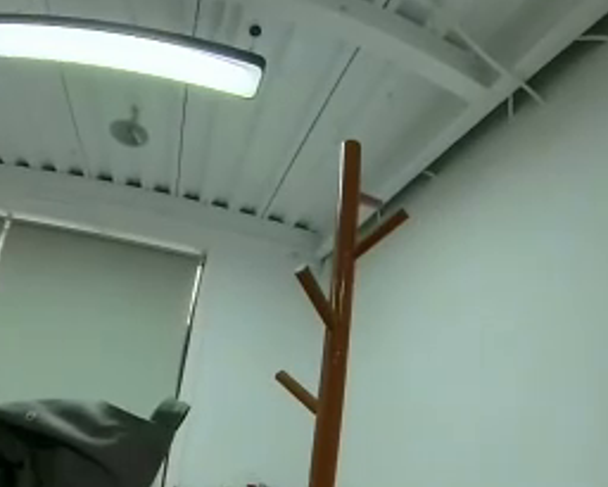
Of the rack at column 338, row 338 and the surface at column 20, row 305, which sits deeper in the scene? I think the surface at column 20, row 305.
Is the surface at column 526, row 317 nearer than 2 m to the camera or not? yep
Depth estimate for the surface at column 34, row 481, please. Its depth is about 0.16 m.
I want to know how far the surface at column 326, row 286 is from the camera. Close to 2.93 m.
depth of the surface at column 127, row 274 Roughly 2.61 m from the viewpoint.
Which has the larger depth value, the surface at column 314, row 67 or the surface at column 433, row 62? The surface at column 314, row 67, I'd say.
